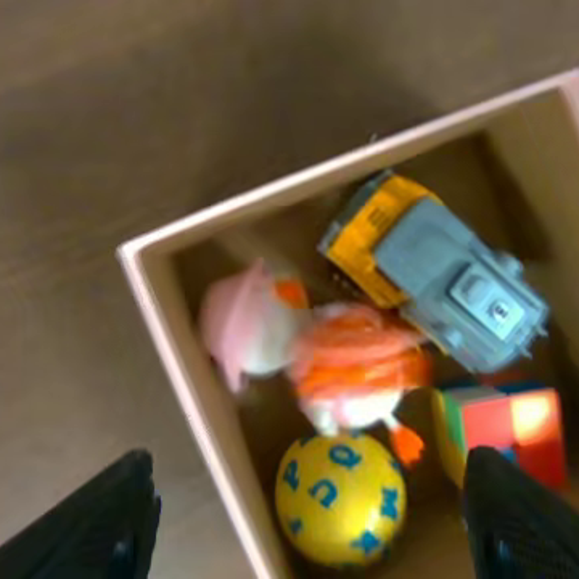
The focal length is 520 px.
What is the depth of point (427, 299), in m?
0.23
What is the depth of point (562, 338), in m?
0.29
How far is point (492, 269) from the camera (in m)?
0.23
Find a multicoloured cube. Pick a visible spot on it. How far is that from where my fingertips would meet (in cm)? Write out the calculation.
Where the fingertips would meet: at (310, 475), depth ≈ 9.5 cm
Multicoloured cube: at (500, 417), depth ≈ 25.1 cm
Ahead = object depth - fingertip depth = 25.1 - 9.5 = 15.6 cm
Right of the fingertips ≈ 9.0 cm
Down from the fingertips ≈ 2.7 cm
Straight-line distance = √(ahead² + right² + down²) = √(15.6² + 9.0² + 2.7²) = 18.2 cm
